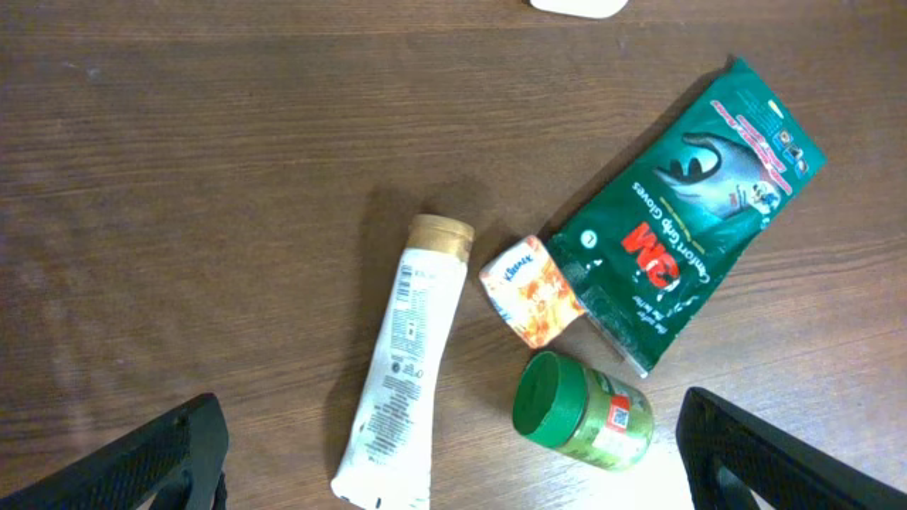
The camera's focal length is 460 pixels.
Operator: Calling sorted(objects, key=lambda o: o.y) on pixel coordinates with y pointing down, which is last, the tan cap at (442,234) or the green ribbed cap at (549,404)?
Robot: the green ribbed cap
Operator: If you rotated this photo by 180 degrees, would the tan cap at (442,234) be the lower of the two, compared with the green ribbed cap at (549,404)?
Robot: yes
